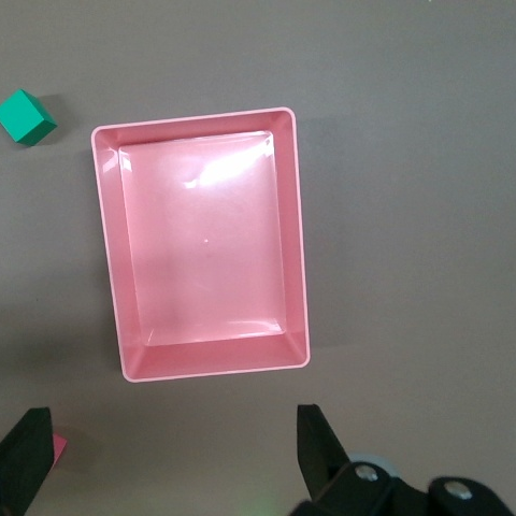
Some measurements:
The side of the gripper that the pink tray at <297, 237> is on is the right.
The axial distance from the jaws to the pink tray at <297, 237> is 0.361 m.
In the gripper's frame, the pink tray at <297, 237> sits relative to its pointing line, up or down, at 0.046 m up.
